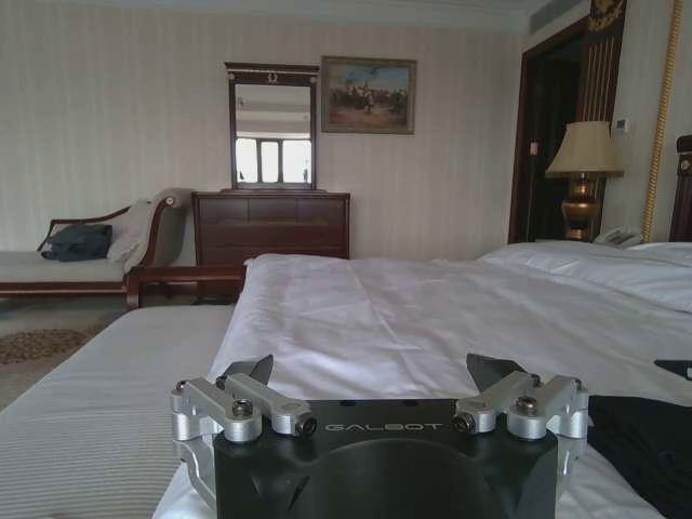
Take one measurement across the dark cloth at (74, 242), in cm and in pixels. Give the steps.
True span: about 40.4 cm
Edge pixels: (48, 242), (110, 242)
Span in pixels = 110 - 48 = 62 px
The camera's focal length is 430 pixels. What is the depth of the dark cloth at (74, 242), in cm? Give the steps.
Distance from the camera = focal length * true span / span in pixels = 430 * 40.4 / 62 = 280.2 cm
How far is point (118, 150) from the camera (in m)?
3.35
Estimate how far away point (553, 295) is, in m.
1.12
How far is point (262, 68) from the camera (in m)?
3.31
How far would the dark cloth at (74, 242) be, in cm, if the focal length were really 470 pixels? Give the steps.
Distance from the camera = focal length * true span / span in pixels = 470 * 40.4 / 62 = 306.3 cm
